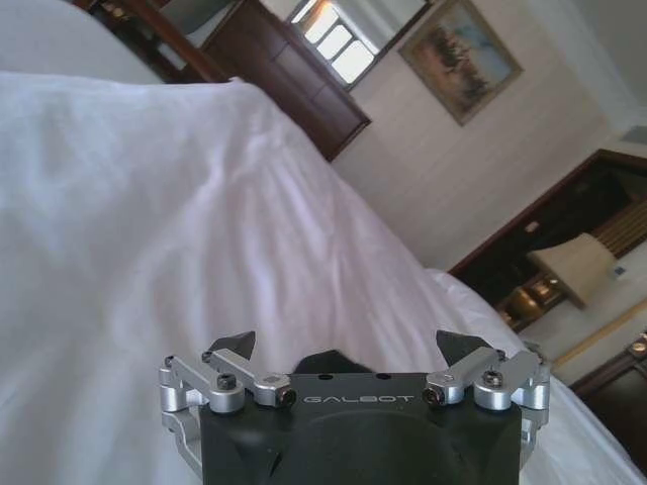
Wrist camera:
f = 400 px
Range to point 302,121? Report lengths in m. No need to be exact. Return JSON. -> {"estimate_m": 2.76}
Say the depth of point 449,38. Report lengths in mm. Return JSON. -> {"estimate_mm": 2985}
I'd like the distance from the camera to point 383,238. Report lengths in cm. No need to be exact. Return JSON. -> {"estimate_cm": 111}
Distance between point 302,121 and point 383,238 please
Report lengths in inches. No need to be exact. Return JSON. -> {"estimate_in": 74}
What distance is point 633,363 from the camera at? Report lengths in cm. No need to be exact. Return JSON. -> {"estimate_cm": 186}
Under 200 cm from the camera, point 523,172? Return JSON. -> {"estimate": false}
